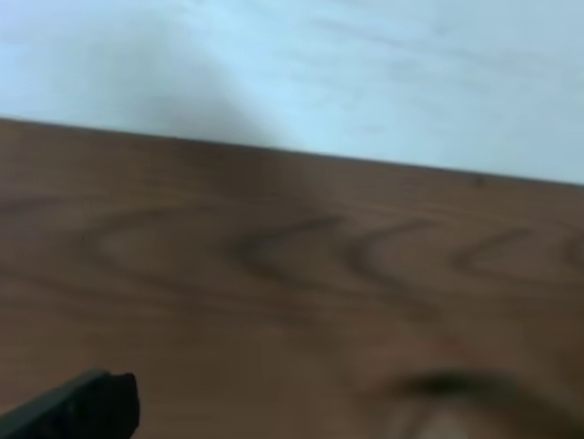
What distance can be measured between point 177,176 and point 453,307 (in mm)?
258

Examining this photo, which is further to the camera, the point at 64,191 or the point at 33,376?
the point at 64,191

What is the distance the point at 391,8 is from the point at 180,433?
1.023ft

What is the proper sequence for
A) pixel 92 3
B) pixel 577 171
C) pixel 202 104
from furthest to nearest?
pixel 577 171 > pixel 202 104 > pixel 92 3

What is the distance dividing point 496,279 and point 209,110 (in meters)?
0.296

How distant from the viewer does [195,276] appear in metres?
0.390

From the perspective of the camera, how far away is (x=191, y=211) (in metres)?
0.417

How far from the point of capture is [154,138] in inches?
17.42

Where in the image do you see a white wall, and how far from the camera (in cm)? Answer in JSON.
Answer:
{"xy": [369, 36], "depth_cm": 35.6}

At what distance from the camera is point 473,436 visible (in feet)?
1.221

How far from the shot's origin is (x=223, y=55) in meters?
0.369

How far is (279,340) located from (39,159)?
0.742ft

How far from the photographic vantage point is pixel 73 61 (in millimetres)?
373

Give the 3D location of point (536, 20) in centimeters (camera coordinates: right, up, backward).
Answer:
(17.8, 14.5, -34.4)

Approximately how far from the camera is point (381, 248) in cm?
43.9

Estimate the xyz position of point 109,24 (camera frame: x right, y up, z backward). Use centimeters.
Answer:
(-11.6, 12.6, -34.6)

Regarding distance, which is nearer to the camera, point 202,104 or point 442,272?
point 202,104

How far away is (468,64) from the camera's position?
1.241 feet
